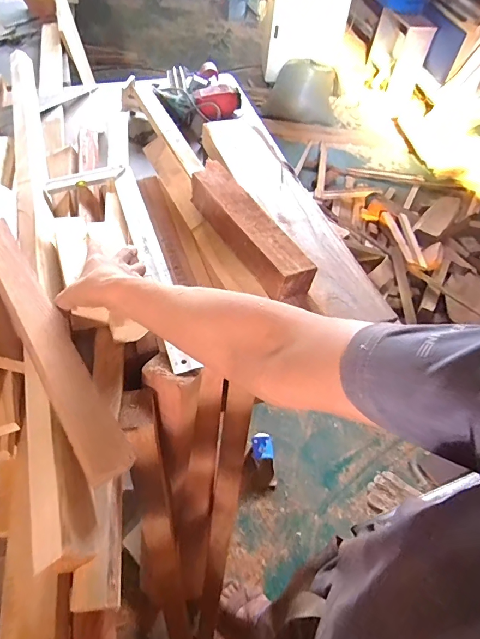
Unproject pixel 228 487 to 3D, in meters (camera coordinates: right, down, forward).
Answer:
(-0.022, 0.290, 0.745)

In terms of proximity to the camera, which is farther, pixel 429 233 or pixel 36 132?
pixel 429 233

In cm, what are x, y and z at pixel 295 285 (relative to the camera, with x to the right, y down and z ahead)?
(7.9, -5.2, 61.6)

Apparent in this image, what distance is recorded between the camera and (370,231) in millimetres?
2236

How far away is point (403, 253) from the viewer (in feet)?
6.830

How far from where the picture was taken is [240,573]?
1270mm

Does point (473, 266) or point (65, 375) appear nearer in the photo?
point (65, 375)

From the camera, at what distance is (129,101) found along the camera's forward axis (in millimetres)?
1204

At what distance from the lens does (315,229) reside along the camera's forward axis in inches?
29.60

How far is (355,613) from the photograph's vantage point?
34.2 cm

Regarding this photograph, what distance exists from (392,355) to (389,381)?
0.055 ft

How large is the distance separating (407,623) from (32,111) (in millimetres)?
1168

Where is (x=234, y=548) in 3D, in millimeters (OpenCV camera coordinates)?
(-20, 692, 1317)

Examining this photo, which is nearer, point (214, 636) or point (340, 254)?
point (340, 254)

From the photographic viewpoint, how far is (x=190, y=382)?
0.540 meters

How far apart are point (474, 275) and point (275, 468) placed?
1477 millimetres

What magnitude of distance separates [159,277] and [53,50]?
1287 millimetres

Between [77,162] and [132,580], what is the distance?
1.107 m

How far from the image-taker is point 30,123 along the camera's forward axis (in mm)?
911

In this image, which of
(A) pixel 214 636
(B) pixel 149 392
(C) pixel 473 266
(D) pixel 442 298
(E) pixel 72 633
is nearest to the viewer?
(E) pixel 72 633

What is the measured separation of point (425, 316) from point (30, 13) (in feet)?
7.179

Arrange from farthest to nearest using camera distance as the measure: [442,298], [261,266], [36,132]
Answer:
[442,298], [36,132], [261,266]

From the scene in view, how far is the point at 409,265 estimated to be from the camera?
6.758 feet
